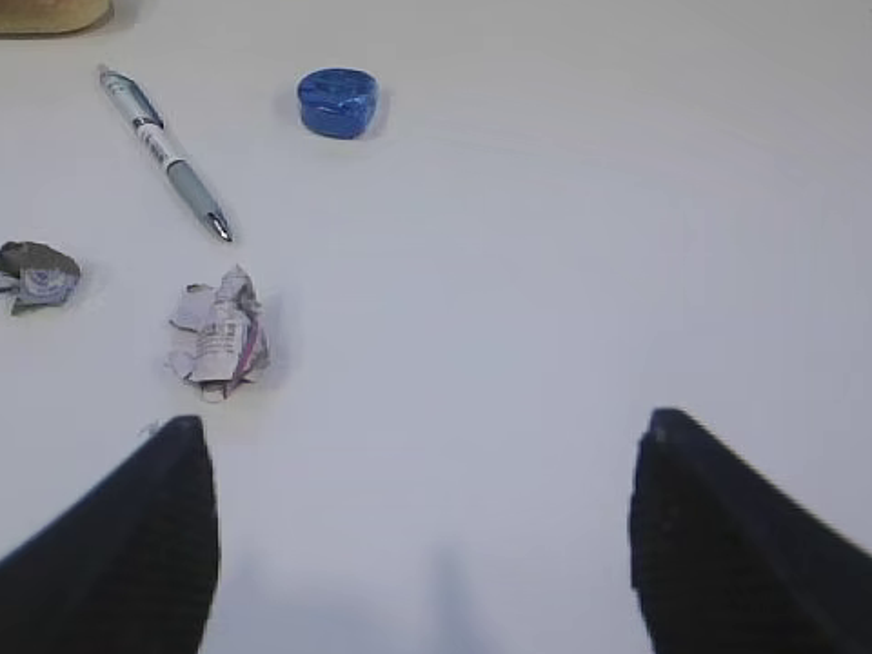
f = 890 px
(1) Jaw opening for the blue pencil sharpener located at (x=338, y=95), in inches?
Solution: 1.5 inches
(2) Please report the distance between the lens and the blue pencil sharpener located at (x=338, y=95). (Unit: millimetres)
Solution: 464 millimetres
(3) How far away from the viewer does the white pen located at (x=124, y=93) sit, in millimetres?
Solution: 472 millimetres
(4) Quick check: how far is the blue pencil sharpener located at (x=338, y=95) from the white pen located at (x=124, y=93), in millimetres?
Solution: 114 millimetres
